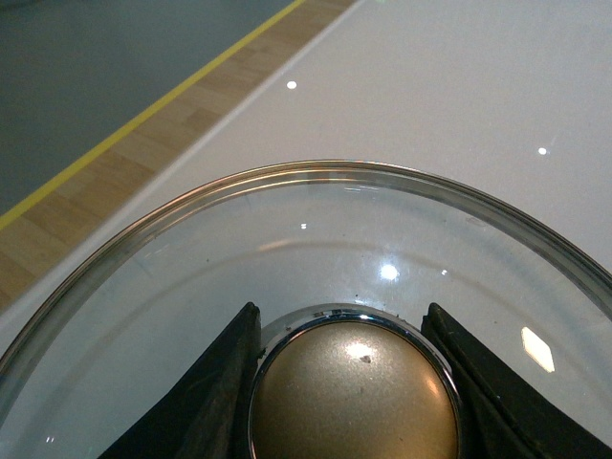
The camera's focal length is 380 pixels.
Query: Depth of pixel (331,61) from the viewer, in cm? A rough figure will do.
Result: 30 cm
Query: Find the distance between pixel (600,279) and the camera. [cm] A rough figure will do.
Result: 14 cm
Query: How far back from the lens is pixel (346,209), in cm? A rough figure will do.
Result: 19 cm
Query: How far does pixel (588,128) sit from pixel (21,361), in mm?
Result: 322 mm
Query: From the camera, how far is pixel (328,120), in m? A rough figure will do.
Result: 0.25 m
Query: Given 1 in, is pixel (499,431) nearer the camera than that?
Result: no
